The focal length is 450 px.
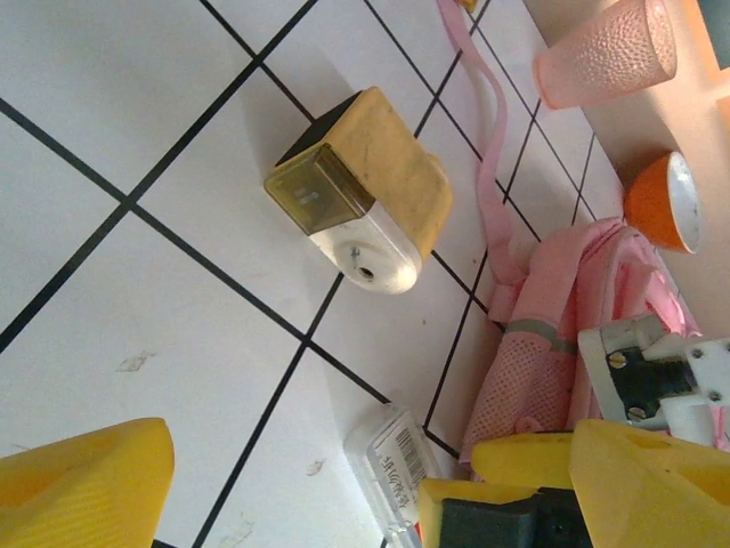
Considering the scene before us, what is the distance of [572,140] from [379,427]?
375 millimetres

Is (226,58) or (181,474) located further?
(226,58)

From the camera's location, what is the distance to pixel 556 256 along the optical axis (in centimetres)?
30.2

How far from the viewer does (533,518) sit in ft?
0.519

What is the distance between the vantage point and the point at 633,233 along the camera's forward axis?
33.0 centimetres

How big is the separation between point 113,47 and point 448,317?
0.228m

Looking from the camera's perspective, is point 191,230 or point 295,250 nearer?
point 191,230

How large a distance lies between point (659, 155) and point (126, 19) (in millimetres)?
565

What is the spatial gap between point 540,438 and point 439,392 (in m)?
0.066

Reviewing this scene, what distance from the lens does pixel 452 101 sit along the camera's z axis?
1.077 feet

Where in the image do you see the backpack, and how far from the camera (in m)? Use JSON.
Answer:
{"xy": [570, 287], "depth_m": 0.283}

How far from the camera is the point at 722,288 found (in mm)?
651

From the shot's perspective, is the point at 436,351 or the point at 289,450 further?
the point at 436,351

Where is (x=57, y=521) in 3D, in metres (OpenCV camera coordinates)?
(-0.039, 0.032, 0.058)

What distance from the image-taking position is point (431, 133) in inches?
12.14

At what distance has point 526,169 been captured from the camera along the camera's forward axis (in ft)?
1.279

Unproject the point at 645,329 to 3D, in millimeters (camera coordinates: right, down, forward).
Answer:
(102, 19, 161)

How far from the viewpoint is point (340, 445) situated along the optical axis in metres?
0.228
